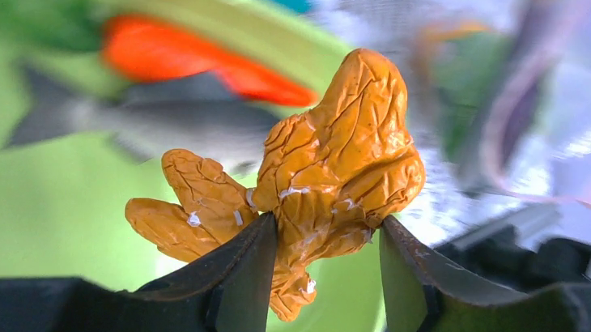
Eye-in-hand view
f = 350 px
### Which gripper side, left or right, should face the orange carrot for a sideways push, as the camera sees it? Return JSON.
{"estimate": "left"}

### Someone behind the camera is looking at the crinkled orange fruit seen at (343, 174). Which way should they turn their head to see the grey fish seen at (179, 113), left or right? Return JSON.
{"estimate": "left"}

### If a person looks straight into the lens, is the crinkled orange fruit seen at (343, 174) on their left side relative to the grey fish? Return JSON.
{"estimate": "yes"}

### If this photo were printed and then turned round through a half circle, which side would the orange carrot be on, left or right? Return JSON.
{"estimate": "right"}

